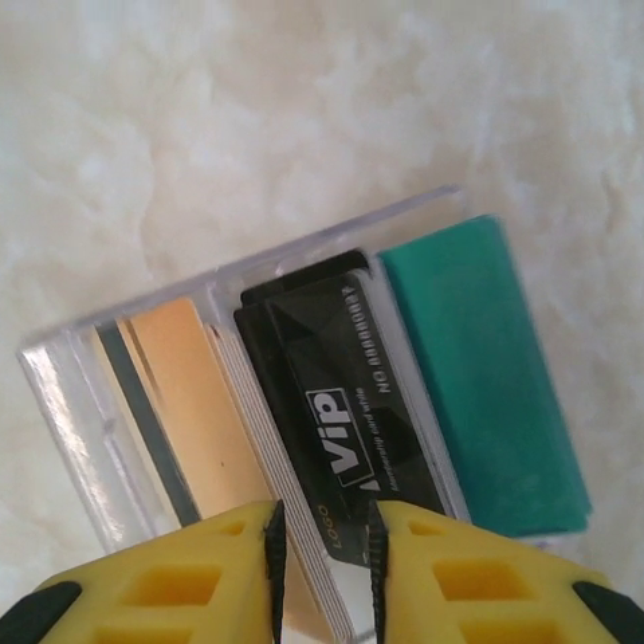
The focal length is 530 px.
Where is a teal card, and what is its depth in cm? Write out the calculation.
Location: (480, 376)
Opposite edges: (437, 232), (544, 535)
Apparent span = sqrt((544 - 437)**2 + (535 - 232)**2) = 321 px
Actual span ~ 8.6 cm
Distance = focal length * actual span / apparent span = 530 * 8.6 / 321 = 14.2 cm
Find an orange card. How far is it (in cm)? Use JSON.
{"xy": [192, 403], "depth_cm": 13.0}
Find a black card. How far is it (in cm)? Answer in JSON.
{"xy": [333, 389], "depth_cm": 13.8}
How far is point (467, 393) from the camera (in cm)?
13.6
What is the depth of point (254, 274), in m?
0.160
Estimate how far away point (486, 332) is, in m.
0.133
